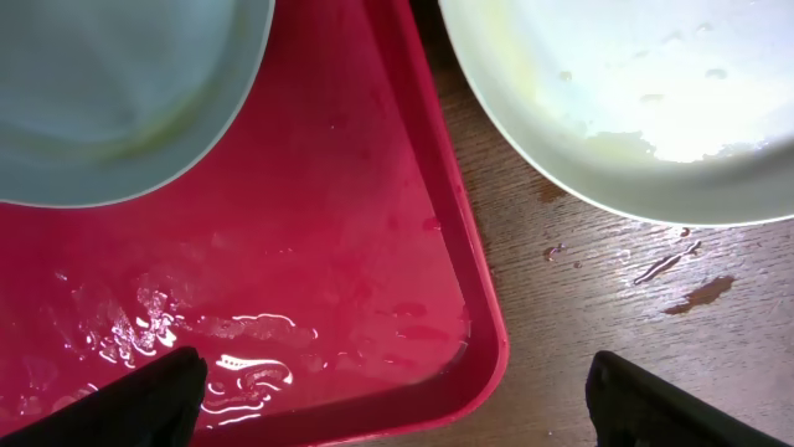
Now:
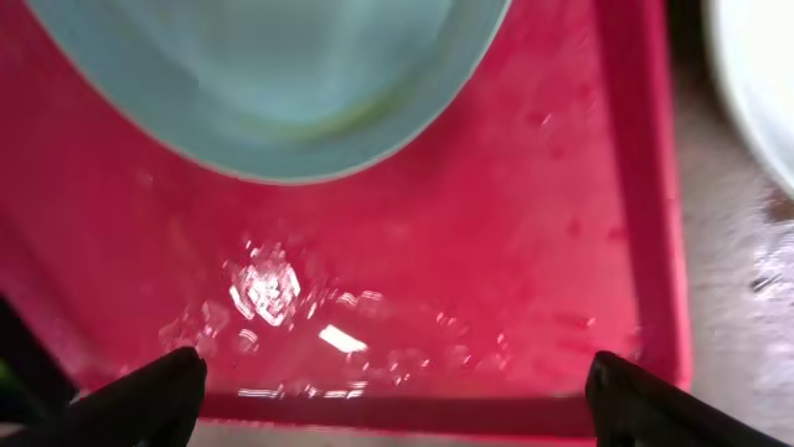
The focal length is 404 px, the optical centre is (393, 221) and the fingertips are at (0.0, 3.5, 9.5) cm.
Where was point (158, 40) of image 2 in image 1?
out of view
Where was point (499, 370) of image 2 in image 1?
[357, 369]
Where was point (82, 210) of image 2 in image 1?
out of view
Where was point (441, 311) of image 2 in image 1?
[289, 320]
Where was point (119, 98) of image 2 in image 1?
out of view
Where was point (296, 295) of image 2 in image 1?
[134, 330]
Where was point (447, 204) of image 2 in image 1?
[271, 210]
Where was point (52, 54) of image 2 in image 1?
out of view
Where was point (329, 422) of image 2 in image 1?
out of view
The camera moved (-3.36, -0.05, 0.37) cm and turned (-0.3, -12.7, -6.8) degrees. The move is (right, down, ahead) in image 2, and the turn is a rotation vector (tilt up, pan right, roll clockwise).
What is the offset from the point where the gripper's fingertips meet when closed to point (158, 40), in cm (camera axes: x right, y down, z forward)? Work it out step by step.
Match in image 1: out of view, so can't triangulate
Depth ≈ 16.6 cm
Right of the camera ≈ -9.8 cm
Down from the camera ≈ -7.6 cm
Offset = (right, down, depth) - fingertips = (-9.8, -7.6, 16.6) - (0.0, 3.5, 9.5) = (-9.8, -11.1, 7.1) cm
Between the fingers? no
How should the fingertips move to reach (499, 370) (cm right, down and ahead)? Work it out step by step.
Match in image 1: (357, 369)
Lens distortion: small
With the camera's turn undone = (357, 369) rotated by (0.3, 12.7, 6.8) degrees = (430, 367)
Parallax in x = 430 - 499 = -69 px
Pixels from centre = 430 - 393 = 37 px
Depth = (focal length * move right - pixels from centre * move ahead) / parallax = (404 * (-3.36) - 37 * 0.37) / (-69) = (-1357.44 - 13.69) / (-69) = -1371.13 / (-69) = 19.9 cm
Right of the camera = (x - centre x) * depth / focal length = (499 - 393) * 19.9 / 404 = 5.2 cm
Down from the camera = (y - centre y) * depth / focal length = (370 - 221) * 19.9 / 404 = 7.3 cm
Offset = (right, down, depth) - fingertips = (5.2, 7.3, 19.9) - (0.0, 3.5, 9.5) = (5.2, 3.8, 10.4) cm
Between the fingers? no
